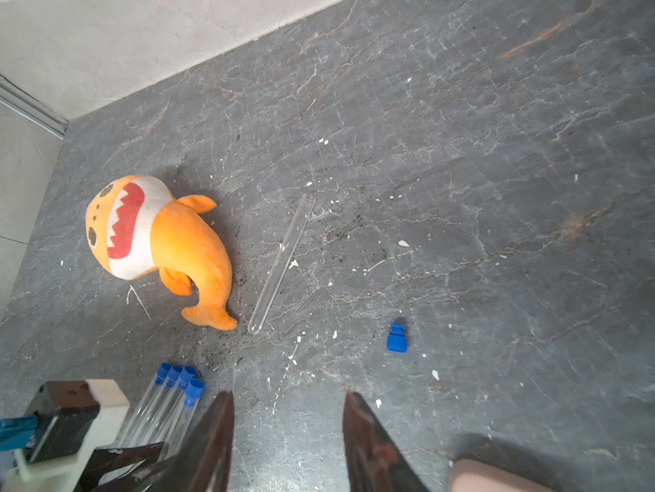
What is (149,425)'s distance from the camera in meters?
0.29

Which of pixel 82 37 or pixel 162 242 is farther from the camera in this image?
pixel 82 37

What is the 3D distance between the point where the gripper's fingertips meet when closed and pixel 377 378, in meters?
0.17

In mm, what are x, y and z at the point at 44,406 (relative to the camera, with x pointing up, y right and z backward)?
(-89, -167, -141)

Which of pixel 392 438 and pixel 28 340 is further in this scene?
pixel 28 340

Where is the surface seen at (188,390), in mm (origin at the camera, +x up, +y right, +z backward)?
(-144, -149, -276)

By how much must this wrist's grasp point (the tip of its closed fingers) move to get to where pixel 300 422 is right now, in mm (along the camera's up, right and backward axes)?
(-98, -14, -153)

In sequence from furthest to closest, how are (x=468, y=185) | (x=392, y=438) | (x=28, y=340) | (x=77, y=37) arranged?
(x=77, y=37) > (x=28, y=340) > (x=468, y=185) > (x=392, y=438)

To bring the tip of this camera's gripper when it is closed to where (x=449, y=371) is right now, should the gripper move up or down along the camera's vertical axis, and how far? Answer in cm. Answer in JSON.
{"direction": "down", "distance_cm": 4.1}

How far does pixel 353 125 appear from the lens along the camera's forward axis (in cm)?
32.1

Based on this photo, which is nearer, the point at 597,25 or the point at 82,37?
the point at 597,25

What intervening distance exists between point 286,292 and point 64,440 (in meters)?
0.19

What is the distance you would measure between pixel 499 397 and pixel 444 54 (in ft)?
1.00

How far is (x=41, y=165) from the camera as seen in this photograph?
1.806 feet

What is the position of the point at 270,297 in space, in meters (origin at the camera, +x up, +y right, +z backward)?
(-0.050, -0.062, -0.284)

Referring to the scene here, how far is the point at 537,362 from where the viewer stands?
0.22 meters

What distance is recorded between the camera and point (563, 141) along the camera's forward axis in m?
0.25

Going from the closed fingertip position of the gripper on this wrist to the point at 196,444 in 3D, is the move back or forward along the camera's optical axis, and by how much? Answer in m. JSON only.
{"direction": "back", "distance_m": 0.033}

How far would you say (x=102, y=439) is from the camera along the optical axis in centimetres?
16.1

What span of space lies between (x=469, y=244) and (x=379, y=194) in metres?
0.09

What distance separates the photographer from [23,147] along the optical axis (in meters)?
0.52

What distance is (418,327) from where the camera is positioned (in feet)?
0.80

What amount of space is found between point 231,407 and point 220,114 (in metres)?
0.42

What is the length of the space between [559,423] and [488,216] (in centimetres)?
14.3

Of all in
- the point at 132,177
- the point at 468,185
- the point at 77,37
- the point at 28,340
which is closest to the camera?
the point at 468,185

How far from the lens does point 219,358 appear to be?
11.33 inches

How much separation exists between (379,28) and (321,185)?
0.20 meters
